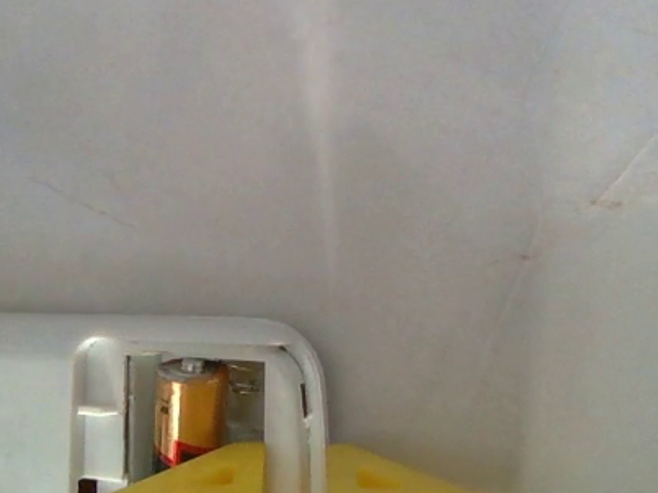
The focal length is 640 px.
the dark copper-ended battery at (x=190, y=410) distance to camera (inches): 3.4
the surface at (x=400, y=136) ↔ the dark copper-ended battery at (x=190, y=410) distance (inches): 2.0
shallower of the surface at (x=374, y=482) and the surface at (x=195, y=268): surface at (x=374, y=482)
farther from lens, the surface at (x=400, y=136) or the surface at (x=72, y=142): surface at (x=72, y=142)
the surface at (x=92, y=106) depth estimate (inches): 4.6
measured distance the surface at (x=374, y=482) to the surface at (x=195, y=268) (inches): 1.9
the surface at (x=204, y=306) depth (from camera) (inches): 4.2
